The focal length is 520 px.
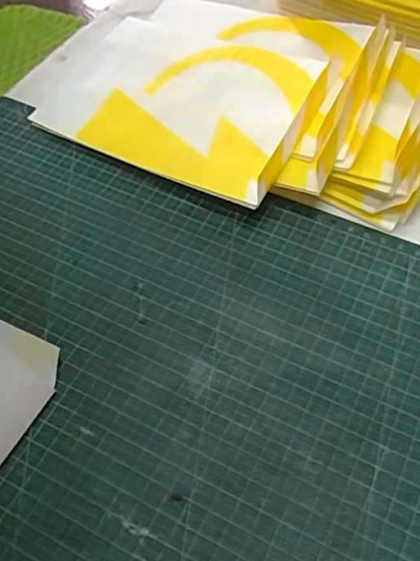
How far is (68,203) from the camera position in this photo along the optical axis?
32.9 centimetres

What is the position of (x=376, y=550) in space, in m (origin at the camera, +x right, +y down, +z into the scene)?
(0.070, 0.113, 0.210)

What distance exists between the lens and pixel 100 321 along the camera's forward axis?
282mm

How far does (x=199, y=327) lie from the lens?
27.5 centimetres

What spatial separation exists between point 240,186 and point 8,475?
7.40 inches

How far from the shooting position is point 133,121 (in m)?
0.344

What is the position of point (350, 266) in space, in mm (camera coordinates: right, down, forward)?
(79, -7, 289)

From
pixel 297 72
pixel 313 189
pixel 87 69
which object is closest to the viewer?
pixel 313 189

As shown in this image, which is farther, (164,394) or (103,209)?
(103,209)

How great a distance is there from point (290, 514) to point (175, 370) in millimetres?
87

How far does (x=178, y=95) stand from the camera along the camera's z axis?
1.144 feet

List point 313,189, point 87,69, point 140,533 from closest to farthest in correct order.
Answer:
point 140,533, point 313,189, point 87,69

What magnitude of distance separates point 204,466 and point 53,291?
12.9cm

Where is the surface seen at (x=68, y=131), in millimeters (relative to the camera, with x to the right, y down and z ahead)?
(-92, -97, 353)

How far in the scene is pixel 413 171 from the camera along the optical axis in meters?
0.290

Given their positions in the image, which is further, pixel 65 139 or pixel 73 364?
pixel 65 139

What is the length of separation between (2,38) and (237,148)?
25.73 inches

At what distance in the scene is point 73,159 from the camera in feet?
1.149

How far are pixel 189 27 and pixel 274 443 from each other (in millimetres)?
300

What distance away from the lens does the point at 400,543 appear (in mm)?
210

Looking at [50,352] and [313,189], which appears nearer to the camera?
[50,352]

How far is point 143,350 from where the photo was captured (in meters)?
0.270

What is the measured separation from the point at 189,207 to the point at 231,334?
0.296 ft
